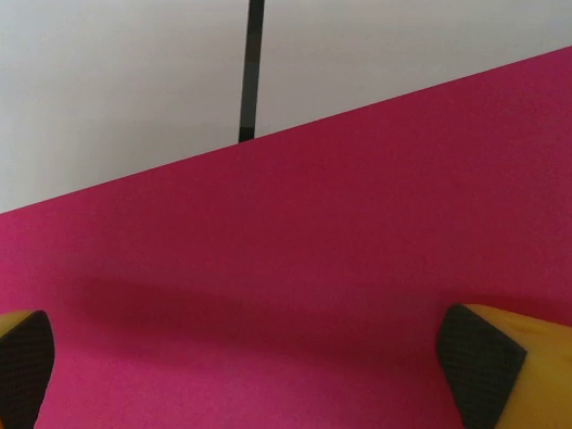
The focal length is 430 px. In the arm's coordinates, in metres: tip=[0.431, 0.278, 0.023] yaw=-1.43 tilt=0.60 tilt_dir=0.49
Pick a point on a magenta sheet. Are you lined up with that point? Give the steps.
Magenta sheet: at (325, 234)
Going straight down, the gripper lands at: (255, 320)
Offset right in the picture ≈ 0.017 m
Offset up in the picture ≈ 0.021 m
Picture right, in the arm's axes = (cos(yaw), sin(yaw)) = (cos(-1.43), sin(-1.43)) = (0.140, -0.990)
Picture up, in the arm's axes = (-sin(yaw), cos(yaw)) = (0.990, 0.140)
Move = offset right × picture right + offset up × picture up = 0.017 × (0.140, -0.990) + 0.021 × (0.990, 0.140) = (0.023, -0.014) m
New position = tip + move = (0.431, 0.278) + (0.023, -0.014) = (0.454, 0.264) m
Distance to move = √(0.023² + (-0.014)²) = 0.027 m
Lined up (within 0.02 m)? 0.027 ≥ 0.02, so no
